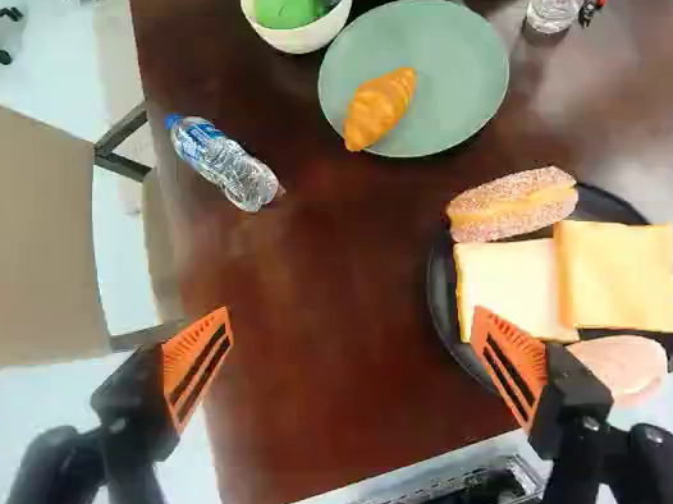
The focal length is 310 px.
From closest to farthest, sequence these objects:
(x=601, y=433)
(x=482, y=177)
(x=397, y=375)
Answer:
1. (x=601, y=433)
2. (x=397, y=375)
3. (x=482, y=177)

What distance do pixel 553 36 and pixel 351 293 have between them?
44.7cm

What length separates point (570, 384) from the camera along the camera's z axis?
9.7 centimetres

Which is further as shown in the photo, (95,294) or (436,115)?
(95,294)

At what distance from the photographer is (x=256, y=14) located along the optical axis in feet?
1.411

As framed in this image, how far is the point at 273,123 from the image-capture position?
45.6 cm

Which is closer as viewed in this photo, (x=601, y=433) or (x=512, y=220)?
(x=601, y=433)

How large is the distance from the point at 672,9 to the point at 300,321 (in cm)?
65.2

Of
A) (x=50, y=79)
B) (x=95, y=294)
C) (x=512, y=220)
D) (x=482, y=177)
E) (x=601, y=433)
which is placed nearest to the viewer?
(x=601, y=433)

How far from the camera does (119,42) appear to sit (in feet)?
5.463

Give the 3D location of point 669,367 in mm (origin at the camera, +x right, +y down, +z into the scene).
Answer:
(339, 118, 286)

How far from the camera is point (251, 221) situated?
42.2cm

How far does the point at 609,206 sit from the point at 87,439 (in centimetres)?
46.4

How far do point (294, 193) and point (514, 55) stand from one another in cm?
35.7

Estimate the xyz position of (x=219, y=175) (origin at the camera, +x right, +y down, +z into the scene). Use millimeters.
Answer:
(-148, -97, 394)

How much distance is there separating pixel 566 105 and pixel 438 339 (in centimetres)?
34.0

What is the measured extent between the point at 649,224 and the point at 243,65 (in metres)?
0.582

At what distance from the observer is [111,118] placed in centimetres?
153.0

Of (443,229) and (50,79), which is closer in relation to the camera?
(443,229)

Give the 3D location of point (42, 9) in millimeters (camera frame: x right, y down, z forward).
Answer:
(-1854, -1530, 1918)

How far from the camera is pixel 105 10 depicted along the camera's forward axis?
5.801 feet

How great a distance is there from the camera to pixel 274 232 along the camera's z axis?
412 mm

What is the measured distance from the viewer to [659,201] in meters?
0.325
